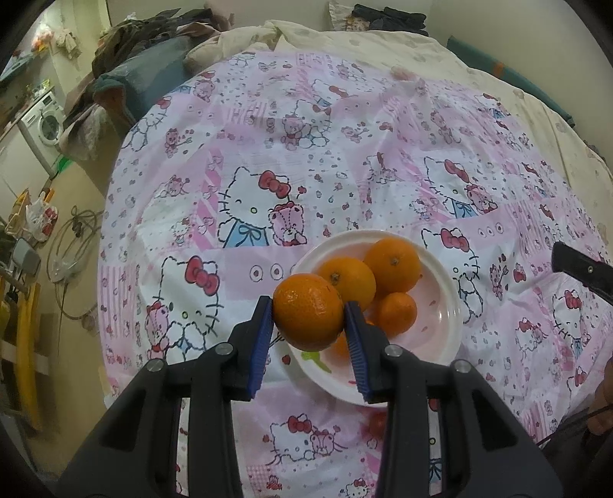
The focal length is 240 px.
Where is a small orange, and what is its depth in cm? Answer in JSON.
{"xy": [307, 307], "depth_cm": 10.6}
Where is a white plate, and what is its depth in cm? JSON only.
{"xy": [433, 338], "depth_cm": 22.1}
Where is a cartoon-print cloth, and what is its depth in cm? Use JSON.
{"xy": [271, 154], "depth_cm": 34.6}
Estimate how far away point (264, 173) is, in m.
0.322
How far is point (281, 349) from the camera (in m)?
0.214
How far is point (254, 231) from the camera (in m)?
0.274
